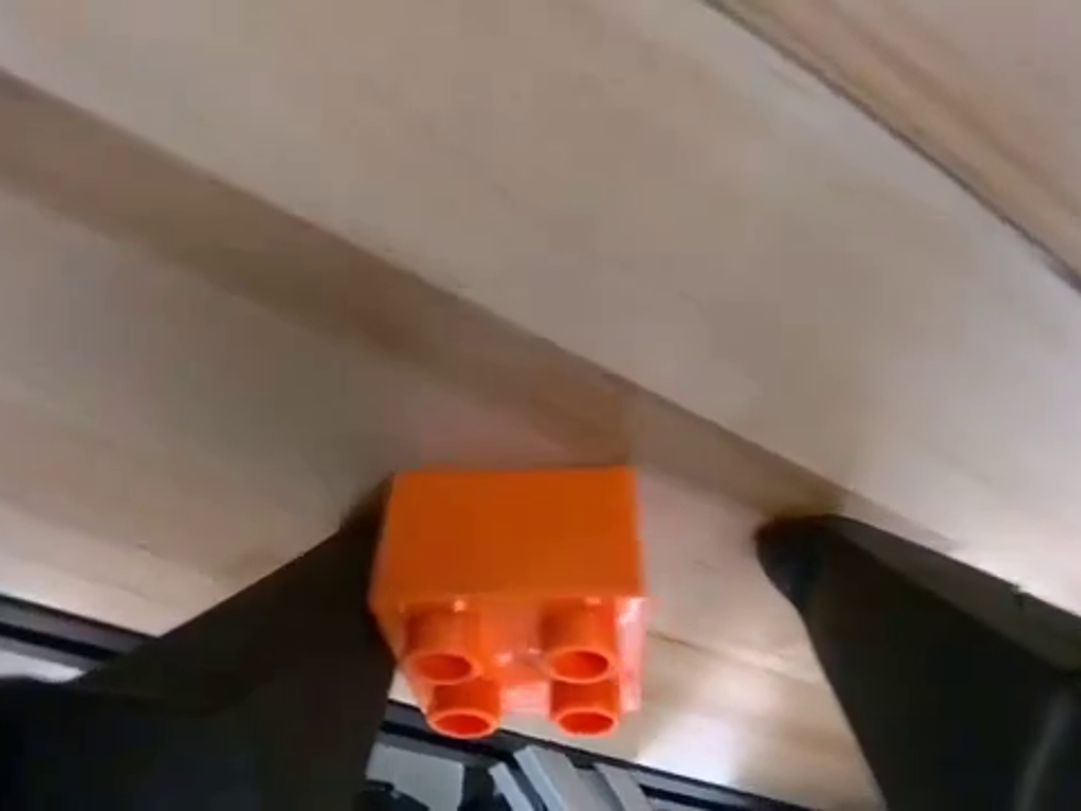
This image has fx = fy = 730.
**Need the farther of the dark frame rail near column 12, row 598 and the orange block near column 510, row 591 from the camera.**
the dark frame rail

